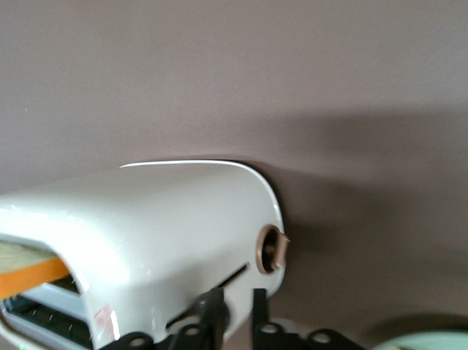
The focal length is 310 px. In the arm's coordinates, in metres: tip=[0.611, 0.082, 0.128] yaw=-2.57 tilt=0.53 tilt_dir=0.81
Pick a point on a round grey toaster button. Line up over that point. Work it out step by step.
Round grey toaster button: pixel (271, 249)
Where the gripper would land: (324, 221)
Gap right in the image: about -0.026 m
Gap up in the image: about -0.013 m
Image right, in the arm's axes = (cos(yaw), sin(yaw)) = (cos(-2.57), sin(-2.57)) = (-0.841, -0.541)
Image up, in the arm's axes = (-sin(yaw), cos(yaw)) = (0.541, -0.841)
Move = gap right * image right + gap up * image up = -0.026 * (-0.841, -0.541) + (-0.013) * (0.541, -0.841) = (0.015, 0.025) m
Goal = tip + move = (0.611, 0.082) + (0.015, 0.025) = (0.626, 0.107) m
Length of the move = sqrt(0.015^2 + 0.025^2) = 0.029 m
Lined up to begin with (within 0.02 m)? 0.029 >= 0.02, so no
